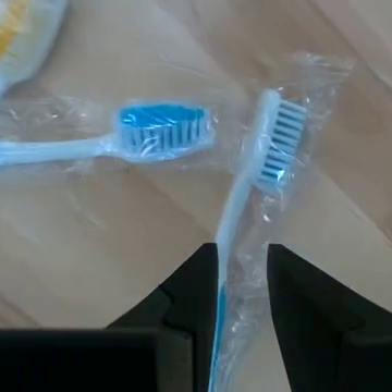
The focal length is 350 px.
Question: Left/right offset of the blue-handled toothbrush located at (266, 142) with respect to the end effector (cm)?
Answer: 0.8 right

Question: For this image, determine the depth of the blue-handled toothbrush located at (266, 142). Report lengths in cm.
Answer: 11.4

